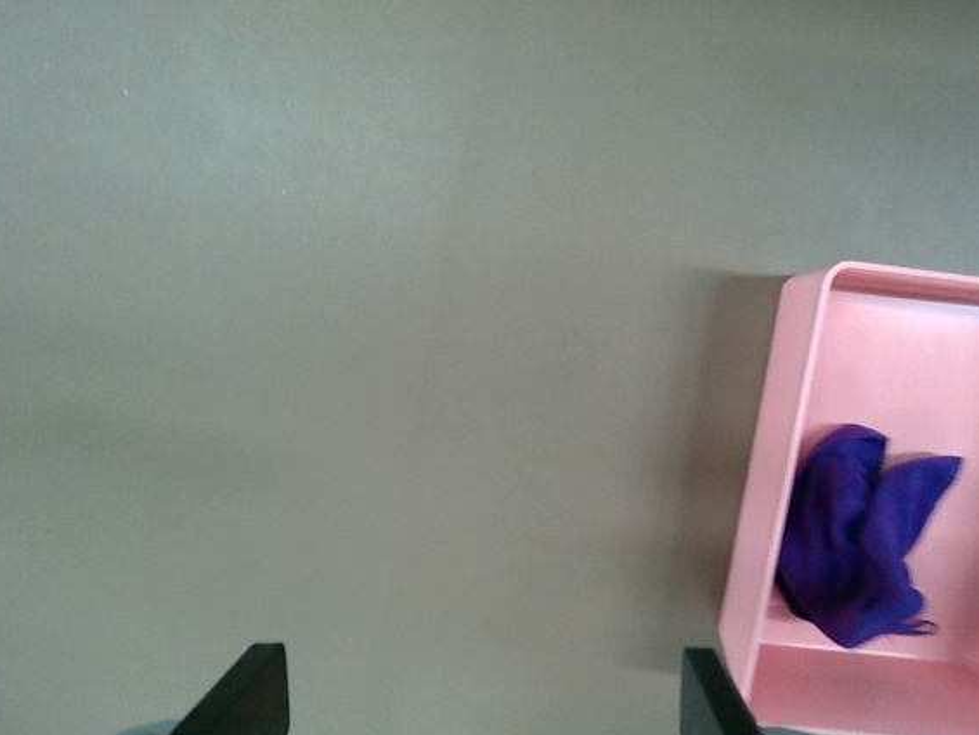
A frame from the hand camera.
left or right to line up w/ the purple cloth located at (x=856, y=519)?
=> right
The purple cloth located at (x=856, y=519) is how far from the camera, in m? Just the number.
=> 0.494
